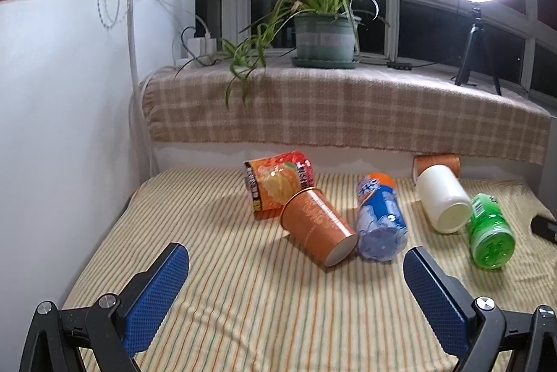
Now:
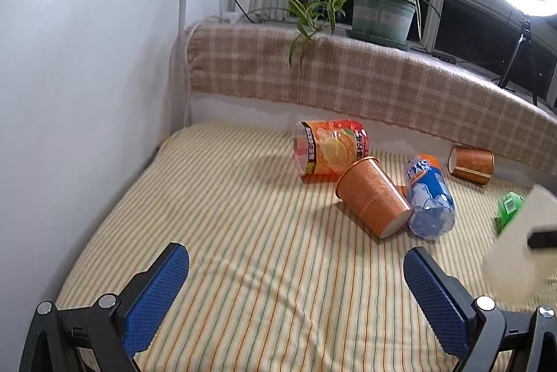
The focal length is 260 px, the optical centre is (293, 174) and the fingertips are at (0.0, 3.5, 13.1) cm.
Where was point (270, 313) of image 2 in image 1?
[217, 345]
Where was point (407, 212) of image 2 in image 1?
[350, 238]
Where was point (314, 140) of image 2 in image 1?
[255, 178]
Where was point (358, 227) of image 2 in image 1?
[307, 257]
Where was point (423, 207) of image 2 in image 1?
[367, 230]
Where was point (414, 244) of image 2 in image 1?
[368, 268]
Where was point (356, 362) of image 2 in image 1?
out of view
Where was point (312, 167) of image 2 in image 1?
[259, 204]
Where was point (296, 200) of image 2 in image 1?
[246, 238]
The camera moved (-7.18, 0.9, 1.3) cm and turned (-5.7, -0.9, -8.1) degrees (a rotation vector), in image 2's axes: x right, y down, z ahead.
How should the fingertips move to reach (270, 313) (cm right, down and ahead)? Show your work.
Match in image 1: (217, 345)
Lens distortion: too large to triangulate
Depth ≈ 20.8 cm
Right of the camera ≈ -2.0 cm
Down from the camera ≈ 12.4 cm
Offset = (right, down, depth) − fingertips = (-2.0, 12.4, 20.8) − (0.0, 3.5, 13.1) = (-2.0, 8.9, 7.7) cm
Is that point where the fingertips would close? no
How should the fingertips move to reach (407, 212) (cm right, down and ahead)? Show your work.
Match in image 1: (350, 238)
Lens distortion: too large to triangulate
Depth ≈ 27.7 cm
Right of the camera ≈ 13.1 cm
Down from the camera ≈ 4.4 cm
Offset = (right, down, depth) − fingertips = (13.1, 4.4, 27.7) − (0.0, 3.5, 13.1) = (13.1, 0.9, 14.6) cm
Is that point where the fingertips would close? no
